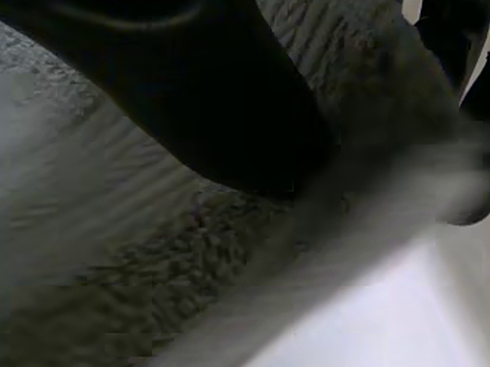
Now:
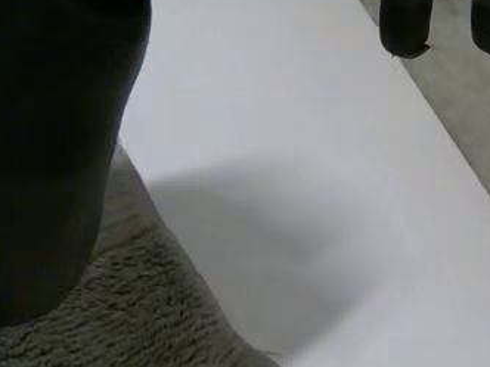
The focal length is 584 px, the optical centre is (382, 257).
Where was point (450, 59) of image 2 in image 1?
[446, 237]
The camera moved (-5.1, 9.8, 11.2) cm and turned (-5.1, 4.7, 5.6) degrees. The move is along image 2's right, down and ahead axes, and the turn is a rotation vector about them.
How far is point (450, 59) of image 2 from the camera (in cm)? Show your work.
In image 1: (446, 237)
Lens distortion: small
With the camera's turn undone = (446, 237) rotated by (5.1, -4.7, -5.6) degrees = (393, 181)
Parallax in y = 181 - 59 = 122 px
Pixels from centre = 181 - 257 = -76 px
Depth = (focal length × move down - pixels from centre × move ahead) / parallax = (584 × 9.8 - (-76) × 11.2) / 122 = (5723.2 - (-851.2)) / 122 = 6574.4 / 122 = 53.9 cm
